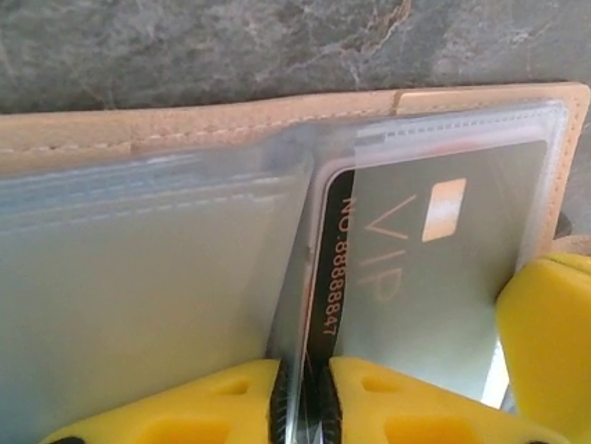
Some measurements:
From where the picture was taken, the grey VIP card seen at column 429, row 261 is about 10 cm away.
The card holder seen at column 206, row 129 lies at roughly 7 cm from the camera.
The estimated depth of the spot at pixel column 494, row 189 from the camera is 10 cm.
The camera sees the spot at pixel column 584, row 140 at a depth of 13 cm.
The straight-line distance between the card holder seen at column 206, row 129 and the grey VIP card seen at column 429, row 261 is 5 cm.
